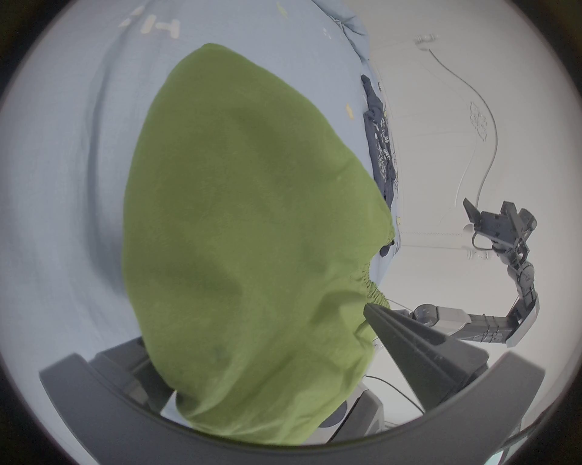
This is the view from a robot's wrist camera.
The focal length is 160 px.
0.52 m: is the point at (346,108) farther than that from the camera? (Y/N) N
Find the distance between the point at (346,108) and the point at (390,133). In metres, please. about 0.711 m
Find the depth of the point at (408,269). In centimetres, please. about 74.5 cm
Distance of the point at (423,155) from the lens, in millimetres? about 619 mm
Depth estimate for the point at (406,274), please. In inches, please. about 30.0 in
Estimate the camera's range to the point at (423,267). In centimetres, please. about 67.6 cm
